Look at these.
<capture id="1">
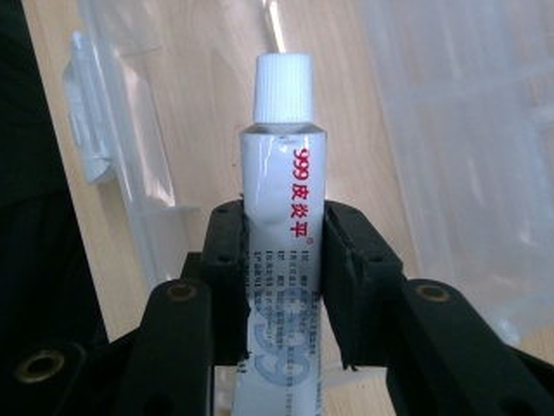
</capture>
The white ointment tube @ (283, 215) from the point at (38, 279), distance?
257 mm
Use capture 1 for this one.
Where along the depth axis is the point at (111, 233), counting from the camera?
267 mm
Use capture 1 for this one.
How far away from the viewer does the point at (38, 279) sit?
269 mm
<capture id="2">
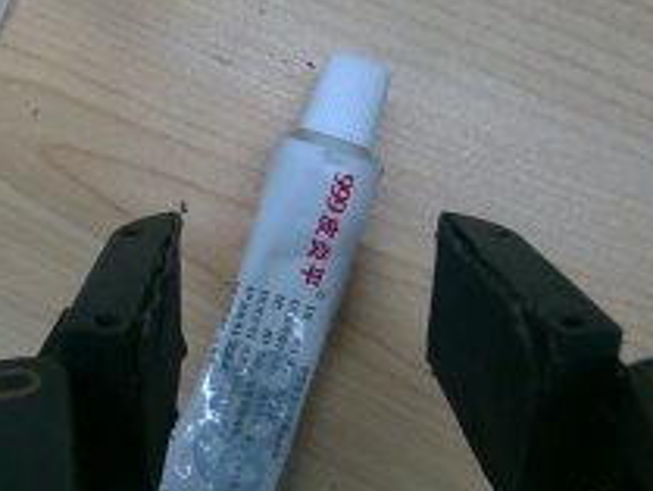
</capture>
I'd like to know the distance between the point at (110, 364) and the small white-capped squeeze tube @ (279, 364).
61 mm
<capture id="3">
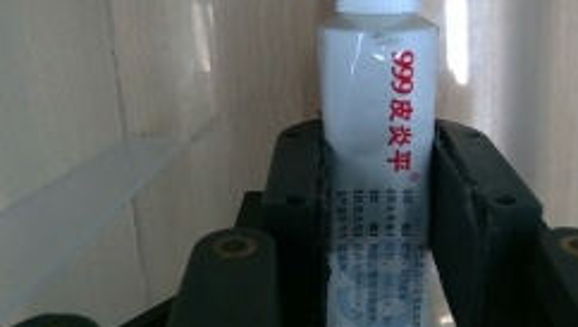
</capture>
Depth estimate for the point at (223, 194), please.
128 mm
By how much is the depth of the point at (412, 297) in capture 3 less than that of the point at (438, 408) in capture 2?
58 mm
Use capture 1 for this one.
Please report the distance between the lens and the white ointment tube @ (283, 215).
94 mm
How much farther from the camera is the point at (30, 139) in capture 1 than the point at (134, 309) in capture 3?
128 mm
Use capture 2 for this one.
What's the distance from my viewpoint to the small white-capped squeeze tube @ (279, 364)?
130 mm
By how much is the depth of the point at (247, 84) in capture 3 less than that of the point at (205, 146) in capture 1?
154 mm
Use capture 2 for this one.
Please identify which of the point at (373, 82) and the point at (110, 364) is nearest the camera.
The point at (110, 364)
